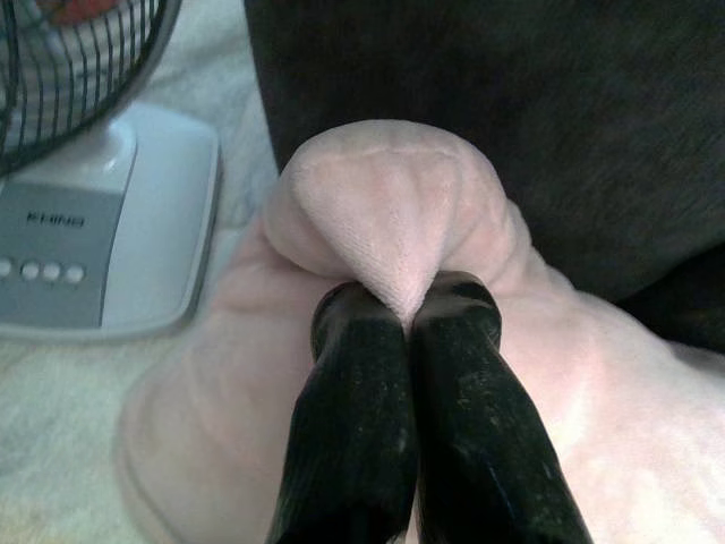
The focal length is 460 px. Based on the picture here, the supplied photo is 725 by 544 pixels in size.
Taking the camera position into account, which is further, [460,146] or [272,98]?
[272,98]

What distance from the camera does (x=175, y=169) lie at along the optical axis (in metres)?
0.433

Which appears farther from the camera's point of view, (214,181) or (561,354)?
(214,181)

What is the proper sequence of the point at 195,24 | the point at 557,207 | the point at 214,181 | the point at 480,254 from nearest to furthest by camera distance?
the point at 480,254, the point at 557,207, the point at 214,181, the point at 195,24

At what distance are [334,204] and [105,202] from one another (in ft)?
1.254

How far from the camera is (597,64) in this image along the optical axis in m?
0.118

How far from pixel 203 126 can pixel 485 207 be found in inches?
17.16

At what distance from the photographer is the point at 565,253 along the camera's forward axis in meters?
0.185

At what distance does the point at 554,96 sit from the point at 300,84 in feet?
0.273

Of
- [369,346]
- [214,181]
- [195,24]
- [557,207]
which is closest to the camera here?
[369,346]

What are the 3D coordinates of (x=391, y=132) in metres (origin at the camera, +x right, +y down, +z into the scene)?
(0.006, -0.030, 0.100)

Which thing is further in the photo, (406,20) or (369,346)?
(406,20)

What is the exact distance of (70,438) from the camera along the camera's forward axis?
0.369 meters

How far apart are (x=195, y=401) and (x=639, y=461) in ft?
0.382

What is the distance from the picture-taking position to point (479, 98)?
0.422 feet

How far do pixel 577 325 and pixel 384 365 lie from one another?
89 millimetres

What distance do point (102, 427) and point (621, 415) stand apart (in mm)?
392

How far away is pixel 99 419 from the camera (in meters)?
0.376

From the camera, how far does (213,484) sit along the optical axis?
0.118 metres

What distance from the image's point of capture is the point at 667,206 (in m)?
0.150

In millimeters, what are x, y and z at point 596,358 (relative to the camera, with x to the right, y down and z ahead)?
(63, 25, 123)

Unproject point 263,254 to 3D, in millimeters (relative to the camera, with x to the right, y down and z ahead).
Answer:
(-27, -4, 122)

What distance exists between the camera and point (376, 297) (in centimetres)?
7.8
